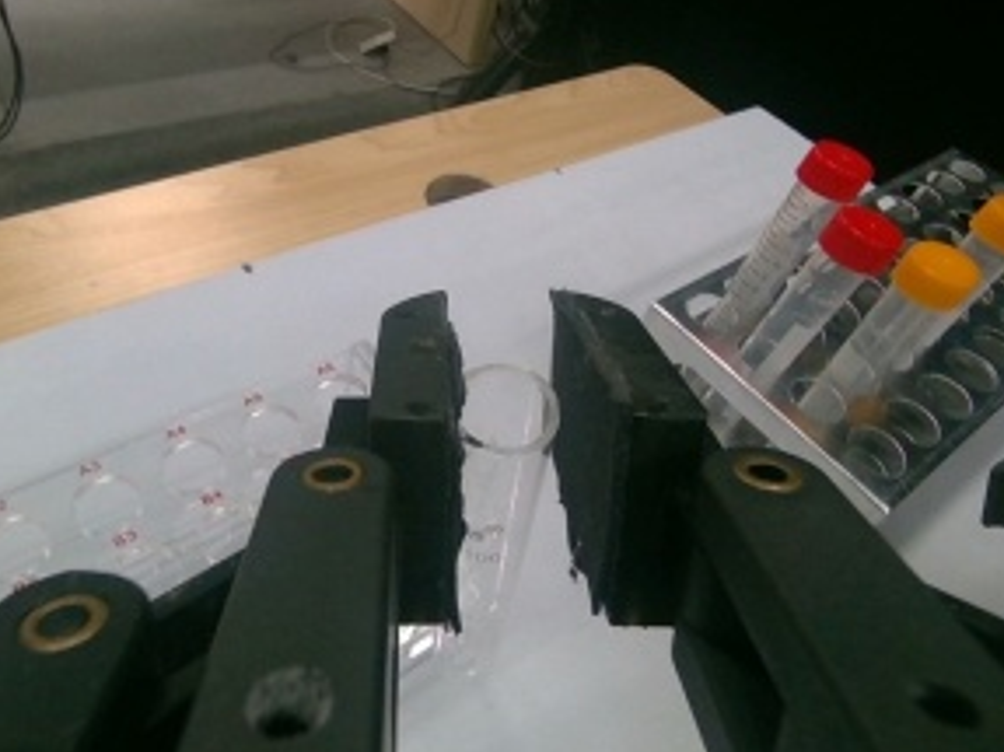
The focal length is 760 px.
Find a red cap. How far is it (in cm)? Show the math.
Position in the image: (837, 169)
Opposite edges: (808, 152), (860, 187)
Size in pixels = √((860 − 808)² + (187 − 152)²) = 63 px
Real size ≈ 2.0 cm
Depth = focal length × real size ÷ size in pixels = 760 × 2.0 ÷ 63 = 24.1 cm
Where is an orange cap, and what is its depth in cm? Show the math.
Position in the image: (935, 274)
Opposite edges: (906, 252), (963, 298)
Size in pixels = √((963 − 906)² + (298 − 252)²) = 73 px
Real size ≈ 2.0 cm
Depth = focal length × real size ÷ size in pixels = 760 × 2.0 ÷ 73 = 20.8 cm
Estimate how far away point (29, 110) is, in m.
1.571
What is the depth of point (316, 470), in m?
0.076
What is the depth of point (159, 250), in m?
0.390
